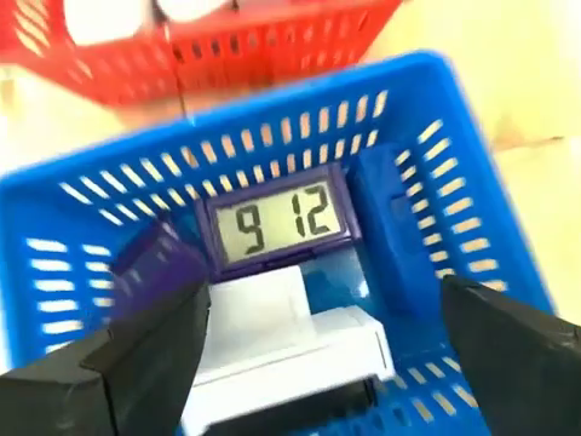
the blue basket seen at (34, 230) separation from fingertips (centimetres): 9
